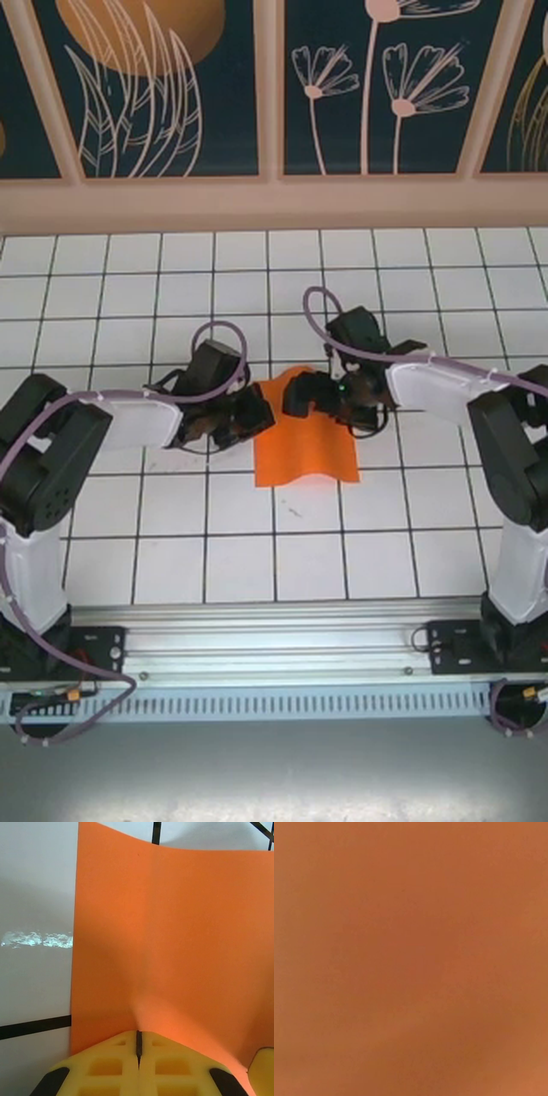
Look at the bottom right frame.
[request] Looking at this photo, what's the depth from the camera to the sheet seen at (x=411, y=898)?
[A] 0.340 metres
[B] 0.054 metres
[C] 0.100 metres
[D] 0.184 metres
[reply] C
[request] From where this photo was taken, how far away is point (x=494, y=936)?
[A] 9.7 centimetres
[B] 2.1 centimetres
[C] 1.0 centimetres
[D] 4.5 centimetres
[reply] A
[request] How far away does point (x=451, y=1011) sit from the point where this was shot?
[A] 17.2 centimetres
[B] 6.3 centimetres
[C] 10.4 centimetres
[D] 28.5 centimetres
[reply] C
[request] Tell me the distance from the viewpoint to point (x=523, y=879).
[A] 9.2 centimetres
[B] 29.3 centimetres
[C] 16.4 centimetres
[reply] A
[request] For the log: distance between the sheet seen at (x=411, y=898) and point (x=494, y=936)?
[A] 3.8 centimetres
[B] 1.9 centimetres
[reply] B
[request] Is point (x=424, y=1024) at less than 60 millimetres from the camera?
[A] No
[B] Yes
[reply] A
